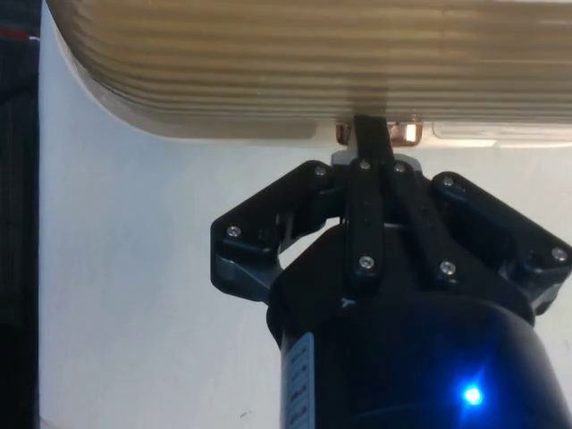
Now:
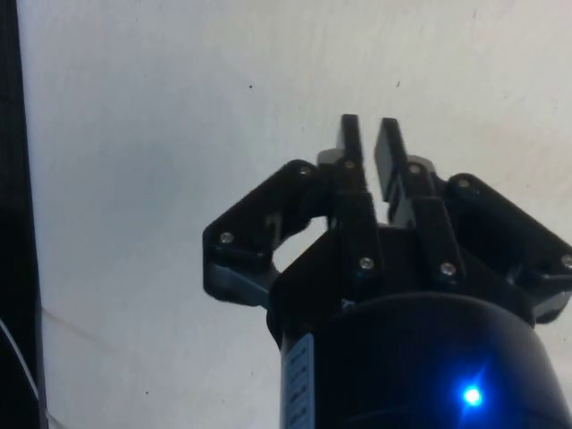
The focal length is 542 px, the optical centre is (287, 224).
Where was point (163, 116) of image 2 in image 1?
[159, 261]
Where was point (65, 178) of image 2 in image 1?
[69, 315]
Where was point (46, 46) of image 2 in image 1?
[61, 207]
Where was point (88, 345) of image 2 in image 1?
out of view
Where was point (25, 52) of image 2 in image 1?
[43, 212]
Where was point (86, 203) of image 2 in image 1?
[86, 336]
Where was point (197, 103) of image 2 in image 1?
[189, 250]
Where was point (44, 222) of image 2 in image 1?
[47, 354]
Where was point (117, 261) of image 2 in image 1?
[112, 388]
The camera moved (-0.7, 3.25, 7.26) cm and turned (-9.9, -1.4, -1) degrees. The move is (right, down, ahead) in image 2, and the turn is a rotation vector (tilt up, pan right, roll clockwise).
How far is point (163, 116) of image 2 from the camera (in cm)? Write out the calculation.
Same point in image 1: (159, 261)
Lens distortion: small
Without the rotation = (159, 261) rotated by (9.9, 1.4, 1) degrees = (173, 165)
Shift in y = 165 - 116 = 49 px
Pixels from centre = 165 - 224 = -59 px
Depth = (focal length * move down - pixels from centre * move ahead) / shift = (542 * 3.25 - (-59) * 7.26) / 49 = (1761.5 - (-428.34)) / 49 = 2189.84 / 49 = 44.7 cm
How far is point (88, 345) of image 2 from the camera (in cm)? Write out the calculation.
Same point in image 1: out of view, so can't triangulate
Depth by eye: about 60.3 cm
